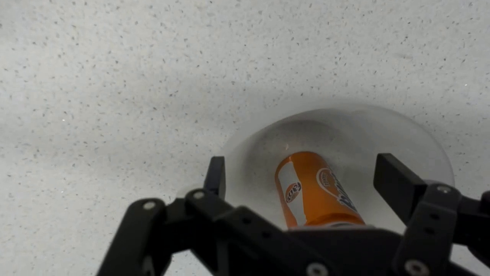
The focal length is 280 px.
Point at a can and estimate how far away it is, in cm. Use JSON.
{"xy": [317, 204], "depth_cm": 21.0}
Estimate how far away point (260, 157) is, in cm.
28.6
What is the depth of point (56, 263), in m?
0.33
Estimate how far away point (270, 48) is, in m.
0.24
